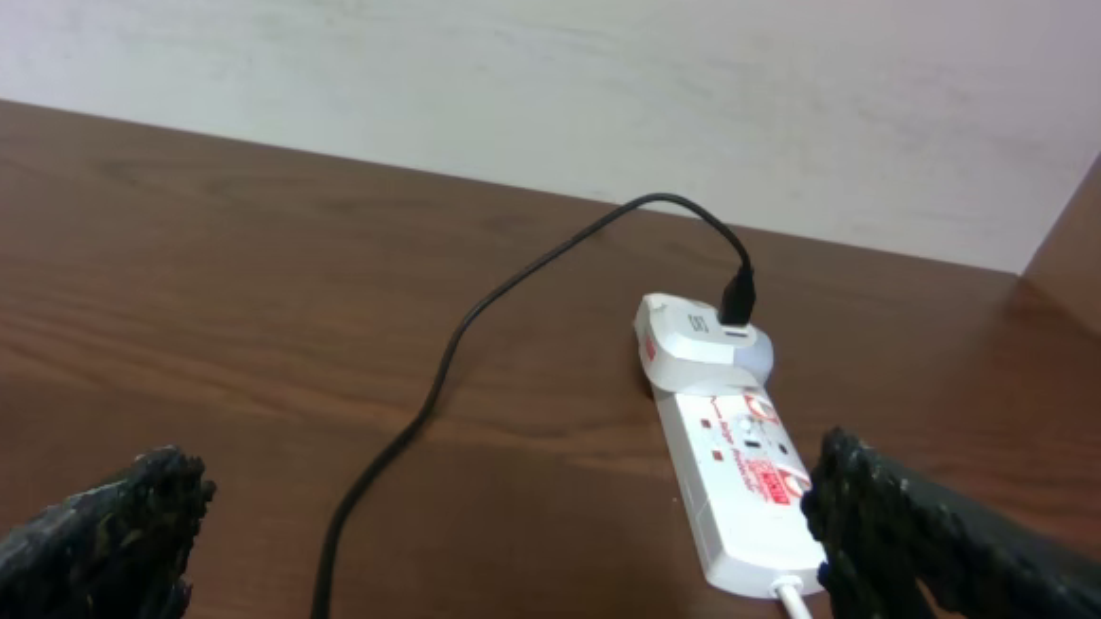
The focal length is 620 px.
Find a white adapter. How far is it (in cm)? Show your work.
Location: (707, 360)
Edge pixels: (676, 465), (785, 433)
Apparent size = sqrt((785 - 676)^2 + (465 - 433)^2) = 114 px
Real size: about 6.2 cm
Depth = focal length * real size / apparent size = 620 * 6.2 / 114 = 33.7 cm
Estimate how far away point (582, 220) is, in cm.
57.3
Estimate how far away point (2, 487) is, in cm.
25.8
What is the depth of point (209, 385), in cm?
32.5
